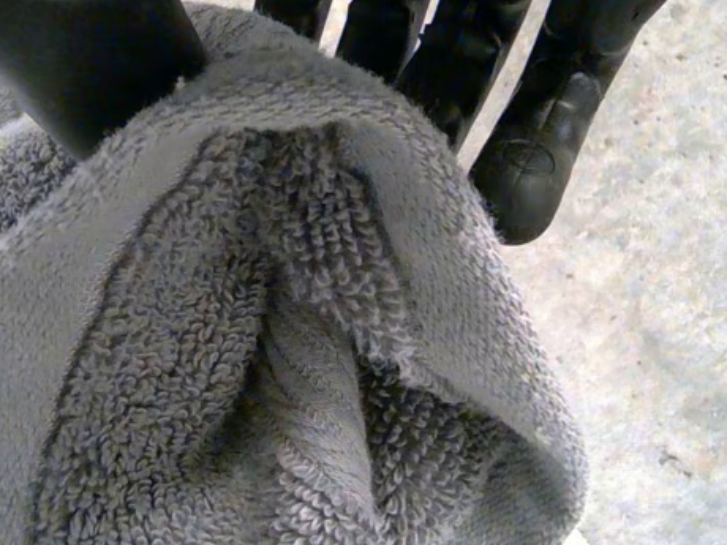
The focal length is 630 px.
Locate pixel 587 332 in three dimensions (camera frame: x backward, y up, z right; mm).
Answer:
(-591, -55, 204)

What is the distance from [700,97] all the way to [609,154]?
8.4cm

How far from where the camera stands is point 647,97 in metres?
0.561

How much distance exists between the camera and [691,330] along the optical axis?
56.0 cm

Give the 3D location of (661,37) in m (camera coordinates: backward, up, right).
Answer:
(-0.554, 0.206, 0.259)

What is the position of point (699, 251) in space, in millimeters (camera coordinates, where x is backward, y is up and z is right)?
(-554, 18, 286)

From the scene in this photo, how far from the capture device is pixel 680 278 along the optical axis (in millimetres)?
560

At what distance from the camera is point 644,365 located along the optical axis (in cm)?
57.5

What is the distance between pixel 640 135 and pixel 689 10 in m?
0.111

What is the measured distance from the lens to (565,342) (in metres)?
0.598

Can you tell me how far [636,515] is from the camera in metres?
0.584

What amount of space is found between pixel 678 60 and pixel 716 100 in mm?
46

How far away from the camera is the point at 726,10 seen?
0.535 meters

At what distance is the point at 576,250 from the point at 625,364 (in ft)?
0.361

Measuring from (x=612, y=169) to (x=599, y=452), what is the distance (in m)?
0.257

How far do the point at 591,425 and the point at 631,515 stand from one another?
84 mm

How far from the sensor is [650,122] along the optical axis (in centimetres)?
56.1

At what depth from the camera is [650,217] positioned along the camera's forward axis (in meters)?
0.566
